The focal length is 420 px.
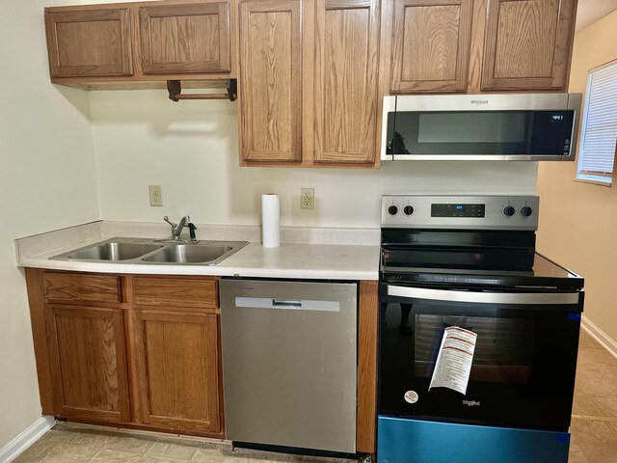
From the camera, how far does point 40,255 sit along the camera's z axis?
2.01 metres

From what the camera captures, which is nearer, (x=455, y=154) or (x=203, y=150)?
(x=455, y=154)

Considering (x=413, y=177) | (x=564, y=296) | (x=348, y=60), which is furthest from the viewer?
(x=413, y=177)

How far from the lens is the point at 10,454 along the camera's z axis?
191 centimetres

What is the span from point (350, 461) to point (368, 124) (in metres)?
1.53

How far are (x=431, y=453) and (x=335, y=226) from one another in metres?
1.17

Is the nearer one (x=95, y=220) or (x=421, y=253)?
(x=421, y=253)

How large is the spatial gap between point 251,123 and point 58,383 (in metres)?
1.56

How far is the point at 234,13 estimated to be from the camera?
73.8 inches

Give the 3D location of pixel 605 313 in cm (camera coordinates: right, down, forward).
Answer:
(217, 60, 304)

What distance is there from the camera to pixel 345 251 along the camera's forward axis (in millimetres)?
2102

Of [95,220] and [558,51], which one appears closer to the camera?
[558,51]

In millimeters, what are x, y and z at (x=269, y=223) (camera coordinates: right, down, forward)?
(-203, -43, 2166)

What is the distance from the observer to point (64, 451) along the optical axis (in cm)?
196

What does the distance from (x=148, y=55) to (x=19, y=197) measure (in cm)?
89

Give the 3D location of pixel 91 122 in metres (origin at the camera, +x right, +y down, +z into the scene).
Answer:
(-1.25, -0.62, 2.39)

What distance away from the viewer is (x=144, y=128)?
2363mm

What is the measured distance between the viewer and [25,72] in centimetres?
193

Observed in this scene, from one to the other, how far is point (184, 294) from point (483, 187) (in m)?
1.57

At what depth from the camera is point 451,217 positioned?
210cm

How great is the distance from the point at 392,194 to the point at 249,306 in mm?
962

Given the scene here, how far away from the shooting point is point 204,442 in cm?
204

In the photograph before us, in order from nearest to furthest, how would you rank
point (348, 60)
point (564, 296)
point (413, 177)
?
point (564, 296)
point (348, 60)
point (413, 177)
